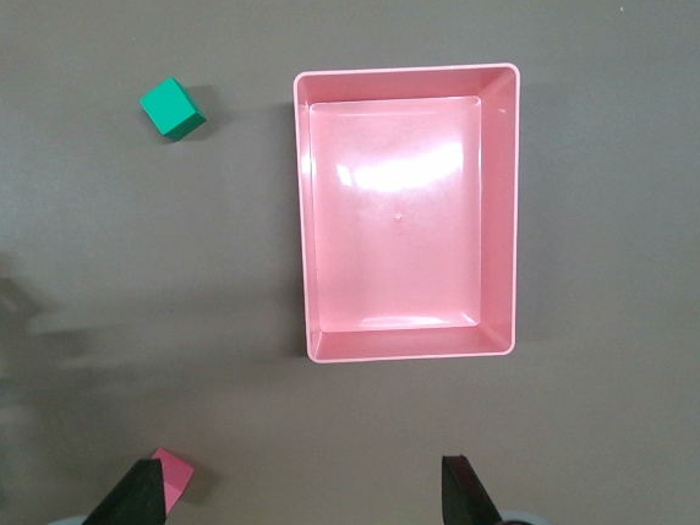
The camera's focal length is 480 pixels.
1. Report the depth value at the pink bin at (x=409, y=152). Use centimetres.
~60.1 centimetres
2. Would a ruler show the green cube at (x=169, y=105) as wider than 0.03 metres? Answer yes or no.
yes
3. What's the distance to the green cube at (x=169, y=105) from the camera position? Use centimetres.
~55.3 centimetres
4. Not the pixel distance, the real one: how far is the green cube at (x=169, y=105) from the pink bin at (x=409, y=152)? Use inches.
~11.6 inches
